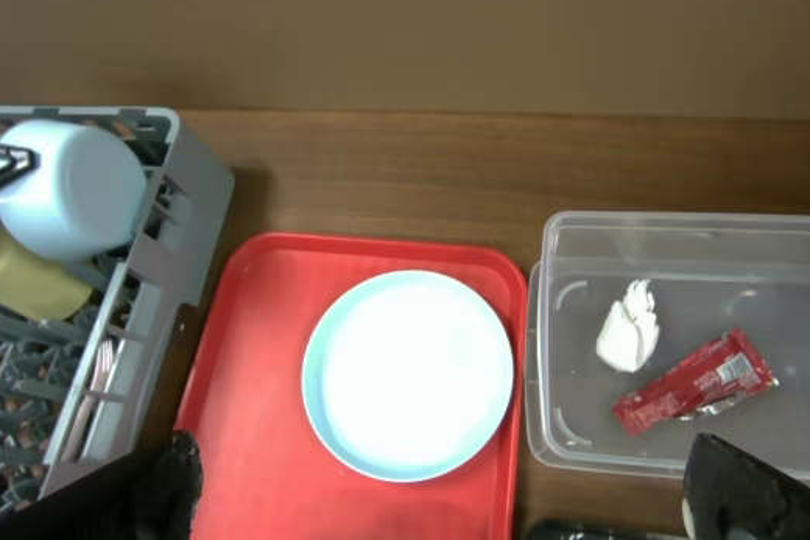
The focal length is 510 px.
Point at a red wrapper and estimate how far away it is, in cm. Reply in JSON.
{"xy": [721, 372], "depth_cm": 41.5}
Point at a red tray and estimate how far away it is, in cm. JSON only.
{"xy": [285, 500], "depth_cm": 42.4}
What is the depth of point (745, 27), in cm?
43.6
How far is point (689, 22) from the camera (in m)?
0.438
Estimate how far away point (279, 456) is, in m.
0.439
